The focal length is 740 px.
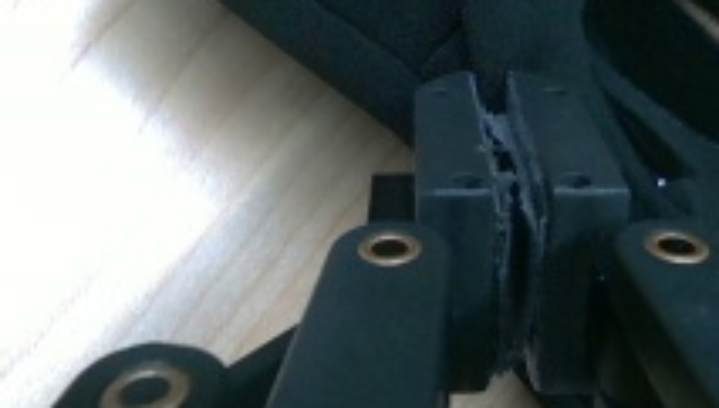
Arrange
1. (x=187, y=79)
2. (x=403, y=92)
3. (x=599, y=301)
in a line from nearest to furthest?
(x=599, y=301) → (x=403, y=92) → (x=187, y=79)

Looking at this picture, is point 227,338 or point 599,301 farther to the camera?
point 227,338

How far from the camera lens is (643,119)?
0.489 ft

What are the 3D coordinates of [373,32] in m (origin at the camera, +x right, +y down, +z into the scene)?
(0.003, -0.030, 0.128)

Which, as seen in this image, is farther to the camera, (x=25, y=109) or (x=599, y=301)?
(x=25, y=109)

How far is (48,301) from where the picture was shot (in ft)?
0.412

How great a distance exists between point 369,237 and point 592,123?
0.036 m

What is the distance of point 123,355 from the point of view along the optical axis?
0.220 ft

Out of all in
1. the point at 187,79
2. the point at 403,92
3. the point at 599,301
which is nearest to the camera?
the point at 599,301

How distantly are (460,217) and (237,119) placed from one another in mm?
70

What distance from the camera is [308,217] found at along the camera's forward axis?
13.7cm

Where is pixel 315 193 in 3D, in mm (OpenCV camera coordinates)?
(-8, -2, 139)

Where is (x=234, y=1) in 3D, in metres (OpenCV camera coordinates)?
(-0.020, -0.033, 0.121)

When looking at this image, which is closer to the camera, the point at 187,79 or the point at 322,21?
the point at 322,21

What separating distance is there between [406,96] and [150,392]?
0.069 metres

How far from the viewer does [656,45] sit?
0.520 ft

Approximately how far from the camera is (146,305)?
0.128 meters

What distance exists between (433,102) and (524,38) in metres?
0.033

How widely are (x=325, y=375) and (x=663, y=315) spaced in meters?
0.030

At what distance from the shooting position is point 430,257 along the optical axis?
0.245 ft

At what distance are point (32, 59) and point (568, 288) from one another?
107 millimetres

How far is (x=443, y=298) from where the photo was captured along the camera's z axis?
69 millimetres

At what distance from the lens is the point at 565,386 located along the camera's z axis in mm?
89
